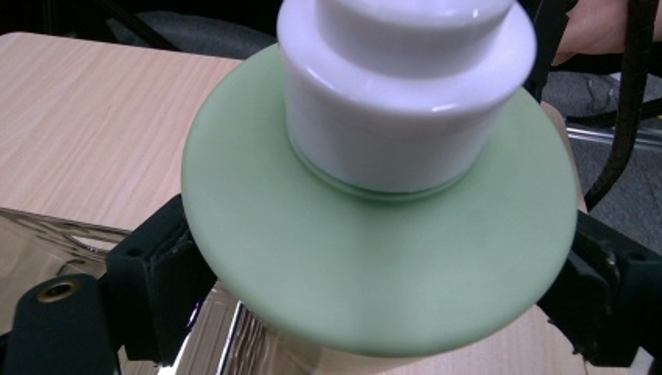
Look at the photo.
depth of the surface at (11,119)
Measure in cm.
It's 30.4 cm away.
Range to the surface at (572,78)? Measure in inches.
The surface at (572,78) sits about 53.4 in away.
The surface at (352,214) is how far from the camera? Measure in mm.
Maybe 61 mm.
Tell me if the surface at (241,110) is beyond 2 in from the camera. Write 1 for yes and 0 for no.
1
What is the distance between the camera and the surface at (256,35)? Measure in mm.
Around 1260 mm.
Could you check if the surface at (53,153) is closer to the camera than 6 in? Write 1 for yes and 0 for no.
0
